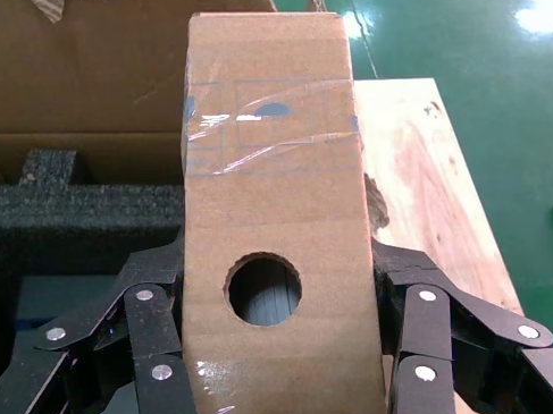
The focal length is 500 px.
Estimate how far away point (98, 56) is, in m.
0.35
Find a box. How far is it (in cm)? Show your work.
Location: (270, 231)
Endpoints: (185, 234), (370, 234)
Apparent span = 370 - 185 = 185 px
True span: about 4.8 cm
Distance from the camera = focal length * true span / apparent span = 500 * 4.8 / 185 = 13.0 cm
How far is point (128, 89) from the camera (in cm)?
38.5
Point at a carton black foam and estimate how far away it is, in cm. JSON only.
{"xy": [53, 225], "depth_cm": 37.7}
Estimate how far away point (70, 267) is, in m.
0.42
